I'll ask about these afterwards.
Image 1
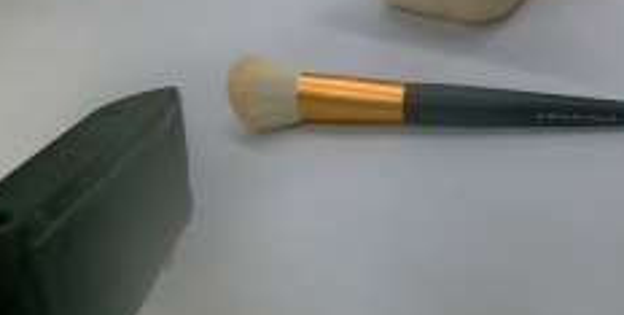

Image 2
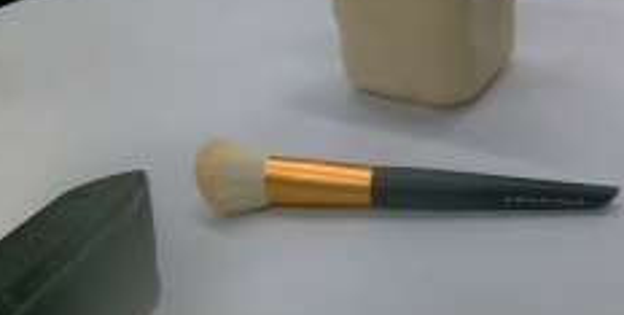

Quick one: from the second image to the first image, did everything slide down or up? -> up
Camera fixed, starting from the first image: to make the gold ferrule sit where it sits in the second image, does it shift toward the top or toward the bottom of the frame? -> toward the bottom
